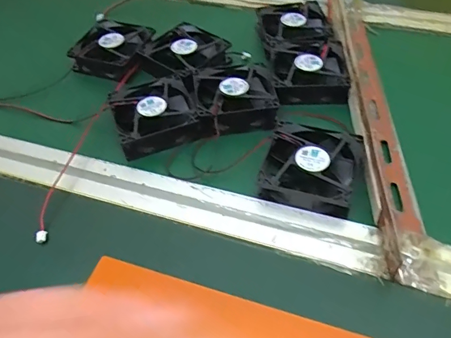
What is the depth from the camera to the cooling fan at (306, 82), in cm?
46.4
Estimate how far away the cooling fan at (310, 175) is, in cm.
38.0
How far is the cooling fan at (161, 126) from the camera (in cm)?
43.7
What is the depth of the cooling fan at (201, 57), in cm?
49.7
